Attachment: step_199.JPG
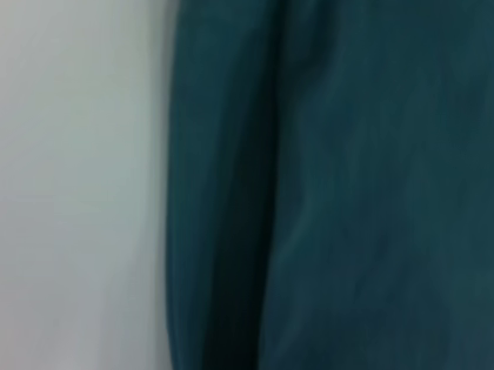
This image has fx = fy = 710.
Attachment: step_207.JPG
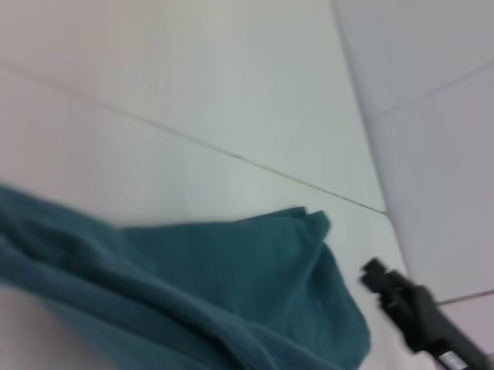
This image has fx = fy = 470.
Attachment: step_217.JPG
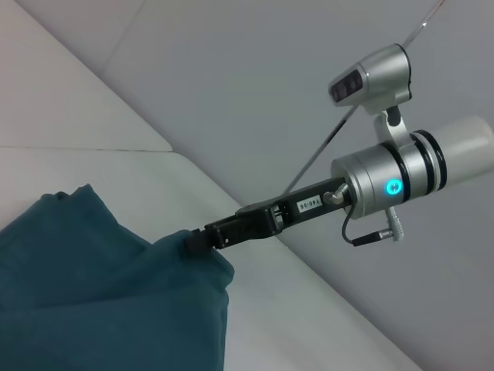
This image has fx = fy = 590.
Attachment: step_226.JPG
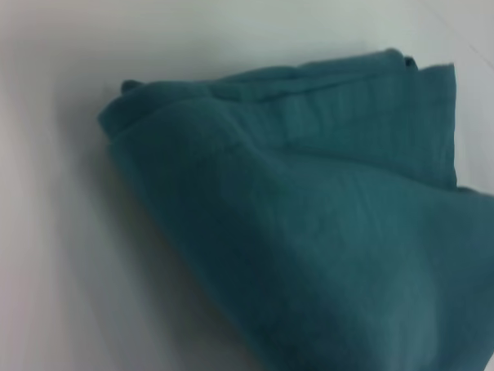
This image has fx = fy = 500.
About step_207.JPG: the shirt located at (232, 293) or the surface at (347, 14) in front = shirt located at (232, 293)
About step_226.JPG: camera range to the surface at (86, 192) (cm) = 16.8
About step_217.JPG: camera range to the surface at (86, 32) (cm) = 99.5
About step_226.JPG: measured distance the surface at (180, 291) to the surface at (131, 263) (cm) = 2.5
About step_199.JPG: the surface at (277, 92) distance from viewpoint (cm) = 22.5
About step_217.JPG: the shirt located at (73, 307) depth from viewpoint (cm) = 43.0
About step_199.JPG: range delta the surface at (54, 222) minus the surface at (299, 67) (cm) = -4.9
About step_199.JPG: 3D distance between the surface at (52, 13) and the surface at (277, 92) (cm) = 7.5
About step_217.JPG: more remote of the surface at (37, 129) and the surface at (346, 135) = surface at (346, 135)
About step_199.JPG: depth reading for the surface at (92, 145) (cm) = 18.6
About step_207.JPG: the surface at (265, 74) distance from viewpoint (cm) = 68.7
